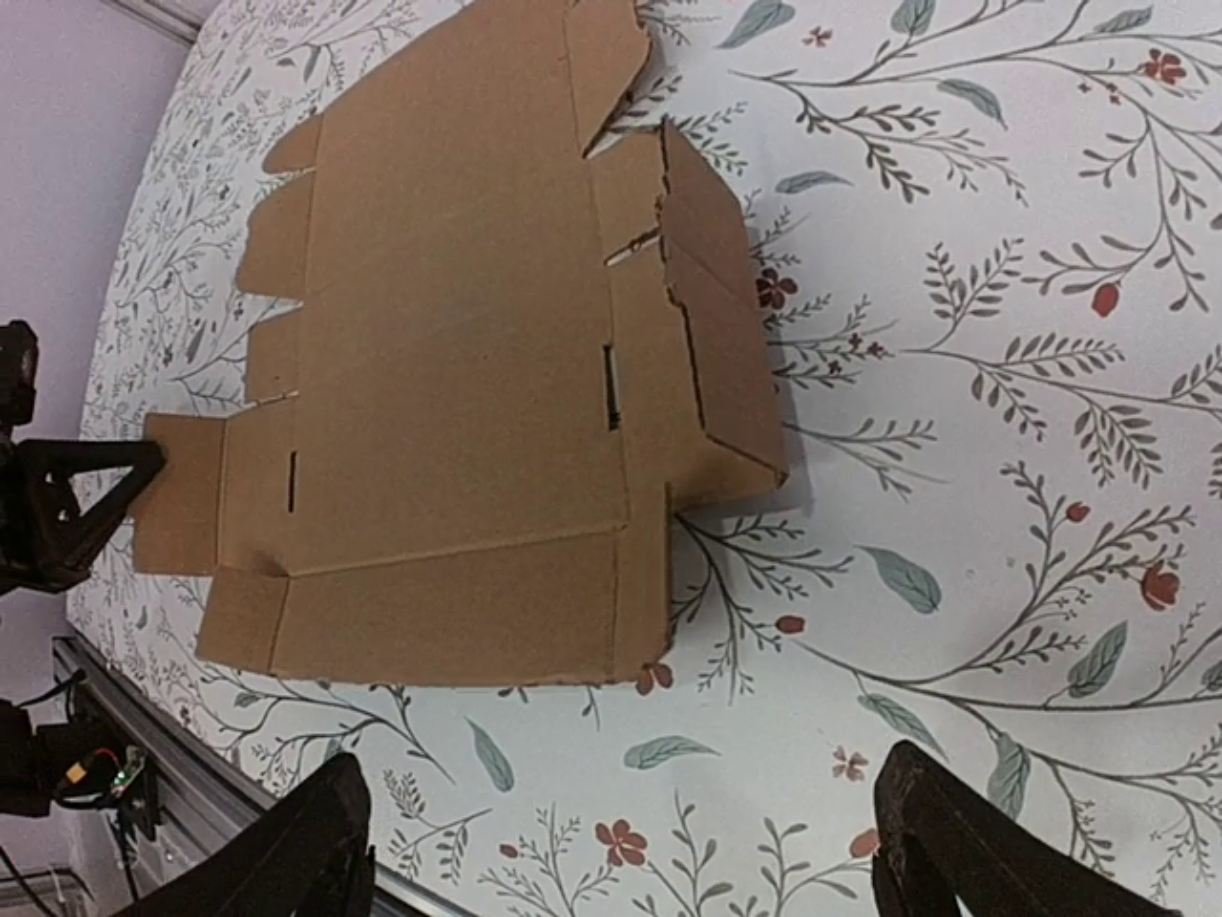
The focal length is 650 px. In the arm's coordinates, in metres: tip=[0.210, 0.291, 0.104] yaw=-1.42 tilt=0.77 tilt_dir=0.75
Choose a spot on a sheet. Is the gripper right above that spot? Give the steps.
Sheet: at (459, 363)
Going straight down, the gripper lands at: (778, 686)
Gap right in the picture ≈ -0.114 m
Gap up in the picture ≈ 0.114 m
Picture right, in the arm's axes = (cos(yaw), sin(yaw)) = (cos(-1.42), sin(-1.42)) = (0.150, -0.989)
Picture up, in the arm's axes = (-sin(yaw), cos(yaw)) = (0.989, 0.150)
Move = gap right * picture right + gap up * picture up = -0.114 * (0.150, -0.989) + 0.114 * (0.989, 0.150) = (0.096, 0.130) m
Target = tip + move = (0.210, 0.291) + (0.096, 0.130) = (0.306, 0.421) m
Distance to move = sqrt(0.096^2 + 0.130^2) = 0.162 m
Lined up (within 0.02 m)? 0.162 >= 0.02, so no
